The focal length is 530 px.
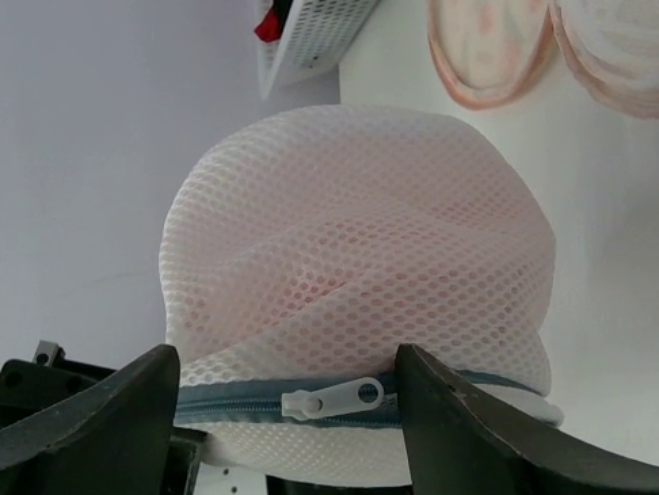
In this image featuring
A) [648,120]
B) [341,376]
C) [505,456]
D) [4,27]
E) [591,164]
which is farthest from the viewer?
[4,27]

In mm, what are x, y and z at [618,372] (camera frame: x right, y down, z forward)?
(150, 65, 279)

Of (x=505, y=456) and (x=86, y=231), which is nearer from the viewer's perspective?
(x=505, y=456)

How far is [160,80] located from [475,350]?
725mm

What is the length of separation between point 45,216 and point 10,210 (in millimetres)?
47

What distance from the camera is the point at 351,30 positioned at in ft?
2.06

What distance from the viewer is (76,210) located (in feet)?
2.44

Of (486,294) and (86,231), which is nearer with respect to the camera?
(486,294)

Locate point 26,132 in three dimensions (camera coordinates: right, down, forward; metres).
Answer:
(-0.422, -0.161, 0.722)

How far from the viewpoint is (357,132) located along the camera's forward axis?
0.18 metres

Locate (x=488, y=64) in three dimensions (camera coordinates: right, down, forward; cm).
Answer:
(11.1, -12.7, 38.4)

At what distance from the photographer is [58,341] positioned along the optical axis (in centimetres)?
74.2

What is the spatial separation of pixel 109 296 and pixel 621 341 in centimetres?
67.5

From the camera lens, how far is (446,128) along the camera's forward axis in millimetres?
190

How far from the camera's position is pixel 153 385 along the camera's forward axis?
0.379ft

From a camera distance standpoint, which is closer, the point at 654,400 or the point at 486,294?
the point at 486,294

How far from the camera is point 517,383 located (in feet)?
0.52

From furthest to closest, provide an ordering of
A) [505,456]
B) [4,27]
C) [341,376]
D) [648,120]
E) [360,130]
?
[4,27] → [648,120] → [360,130] → [341,376] → [505,456]

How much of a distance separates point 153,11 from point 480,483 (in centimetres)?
81.8

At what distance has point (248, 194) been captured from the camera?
17.2 centimetres

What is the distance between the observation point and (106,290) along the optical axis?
0.76 m

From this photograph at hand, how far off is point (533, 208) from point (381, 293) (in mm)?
72

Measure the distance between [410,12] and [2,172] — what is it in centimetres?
58.0
